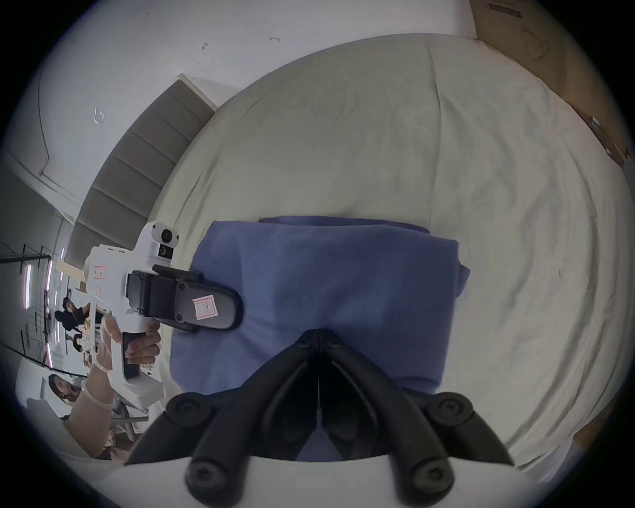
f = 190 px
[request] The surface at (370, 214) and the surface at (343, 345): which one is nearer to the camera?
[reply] surface at (343, 345)
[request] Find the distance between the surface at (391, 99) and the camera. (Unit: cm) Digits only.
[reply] 18.9
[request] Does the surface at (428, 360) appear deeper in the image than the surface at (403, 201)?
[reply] No.
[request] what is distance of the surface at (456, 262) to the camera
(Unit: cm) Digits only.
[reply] 9.5
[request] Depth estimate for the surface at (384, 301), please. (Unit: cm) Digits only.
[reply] 10.2
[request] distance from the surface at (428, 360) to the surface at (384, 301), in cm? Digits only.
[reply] 4.5
